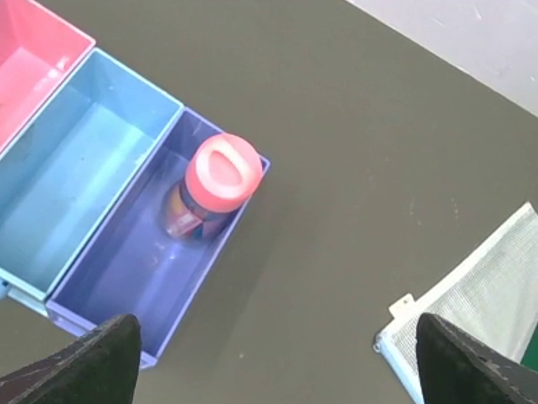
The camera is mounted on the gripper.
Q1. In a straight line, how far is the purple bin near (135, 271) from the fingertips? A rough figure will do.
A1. Around 29 cm, I'd say.

